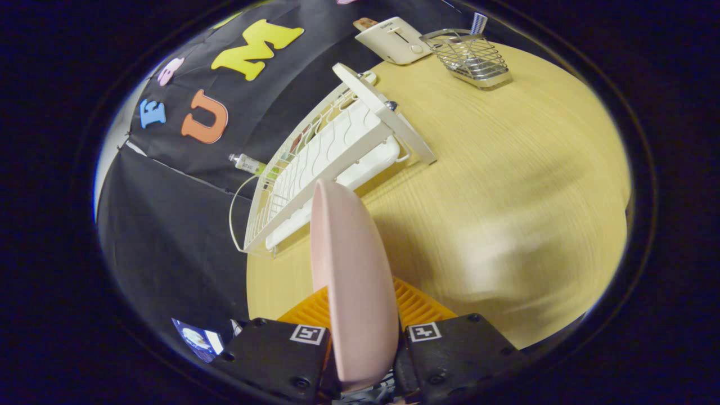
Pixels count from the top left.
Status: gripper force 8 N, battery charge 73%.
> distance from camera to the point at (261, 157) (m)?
Approximately 0.801 metres.
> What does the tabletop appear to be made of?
The tabletop appears to be made of light-coloured wood or a wood-effect laminate.
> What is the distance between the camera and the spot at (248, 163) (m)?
Somewhere near 0.527 metres.
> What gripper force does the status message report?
8 N
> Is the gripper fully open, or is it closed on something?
Closed on an object
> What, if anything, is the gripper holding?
The gripper is holding a pink, rounded dish that resembles a plate or shallow bowl.
